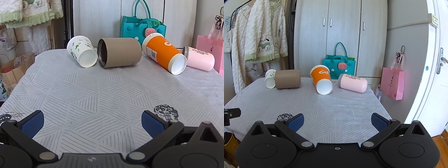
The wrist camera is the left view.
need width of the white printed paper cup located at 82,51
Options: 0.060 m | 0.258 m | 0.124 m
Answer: 0.060 m
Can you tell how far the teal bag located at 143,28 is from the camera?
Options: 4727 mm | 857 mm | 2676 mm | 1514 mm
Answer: 857 mm
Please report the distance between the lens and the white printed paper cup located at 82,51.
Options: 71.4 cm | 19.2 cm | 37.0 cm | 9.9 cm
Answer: 37.0 cm
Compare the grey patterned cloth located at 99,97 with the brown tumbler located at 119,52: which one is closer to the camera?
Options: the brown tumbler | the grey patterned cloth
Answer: the grey patterned cloth
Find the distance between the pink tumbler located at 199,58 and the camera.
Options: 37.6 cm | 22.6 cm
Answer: 37.6 cm
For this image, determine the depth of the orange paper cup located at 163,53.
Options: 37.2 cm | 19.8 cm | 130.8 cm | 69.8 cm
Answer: 37.2 cm
